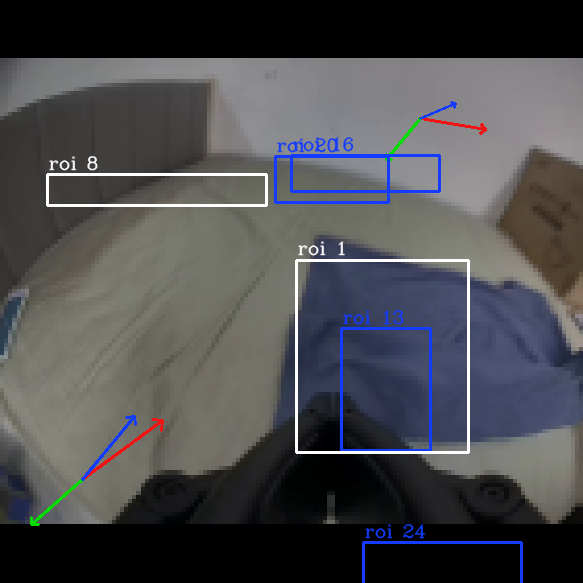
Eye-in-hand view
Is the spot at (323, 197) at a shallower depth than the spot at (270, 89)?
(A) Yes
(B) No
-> (A) Yes
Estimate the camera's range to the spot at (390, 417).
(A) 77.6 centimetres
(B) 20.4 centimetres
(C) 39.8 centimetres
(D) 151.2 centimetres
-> (B) 20.4 centimetres
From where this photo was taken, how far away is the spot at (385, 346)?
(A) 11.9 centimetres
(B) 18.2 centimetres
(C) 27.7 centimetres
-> (C) 27.7 centimetres
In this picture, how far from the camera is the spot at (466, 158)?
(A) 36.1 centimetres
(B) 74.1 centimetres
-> (B) 74.1 centimetres
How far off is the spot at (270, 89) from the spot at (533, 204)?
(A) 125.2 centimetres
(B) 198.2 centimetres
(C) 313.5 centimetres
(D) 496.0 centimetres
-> (A) 125.2 centimetres
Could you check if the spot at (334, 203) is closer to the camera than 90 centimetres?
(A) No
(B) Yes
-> (B) Yes
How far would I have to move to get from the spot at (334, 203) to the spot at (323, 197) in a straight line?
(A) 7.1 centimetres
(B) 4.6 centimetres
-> (B) 4.6 centimetres
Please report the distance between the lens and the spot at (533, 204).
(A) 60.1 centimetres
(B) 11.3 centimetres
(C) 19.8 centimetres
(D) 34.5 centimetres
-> (A) 60.1 centimetres
